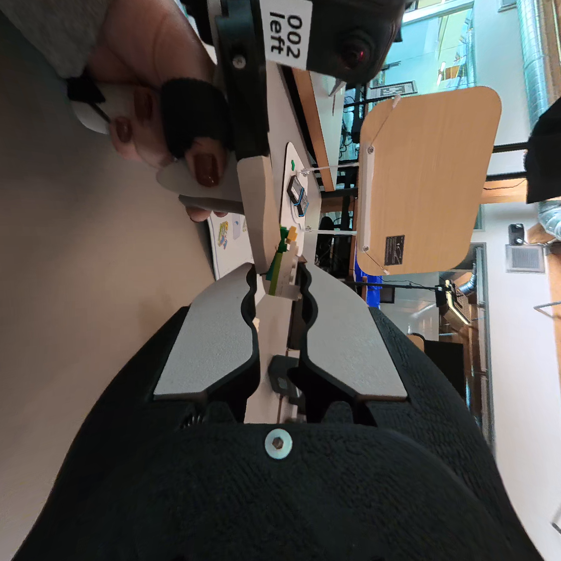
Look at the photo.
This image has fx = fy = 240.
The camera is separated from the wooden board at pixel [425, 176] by 18 in.
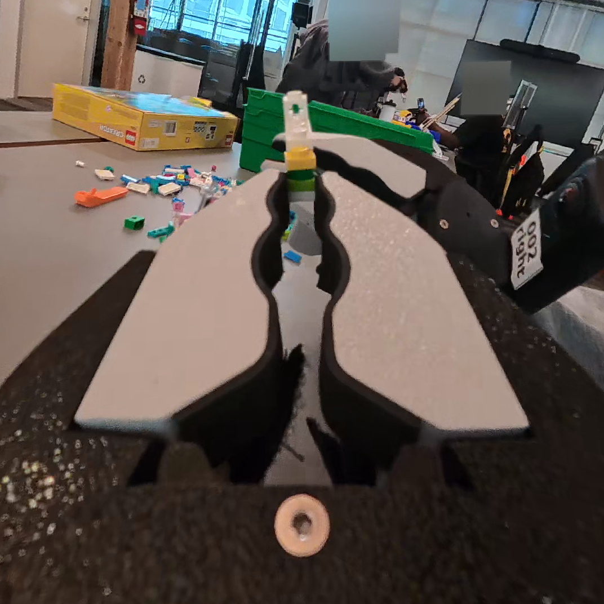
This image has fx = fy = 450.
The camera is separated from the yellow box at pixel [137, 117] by 25 in.
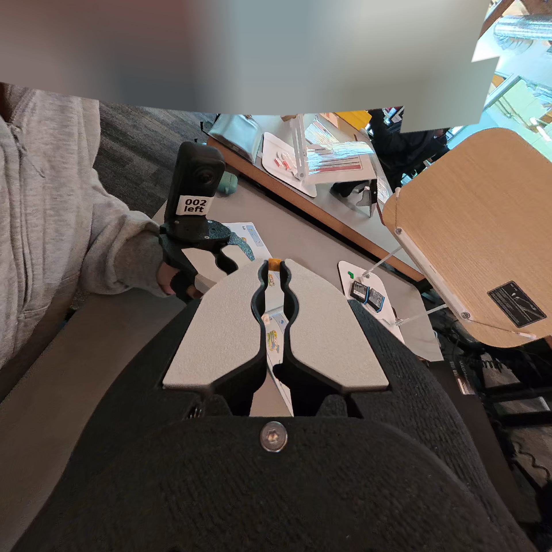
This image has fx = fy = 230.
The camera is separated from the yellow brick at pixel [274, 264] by 5 in.
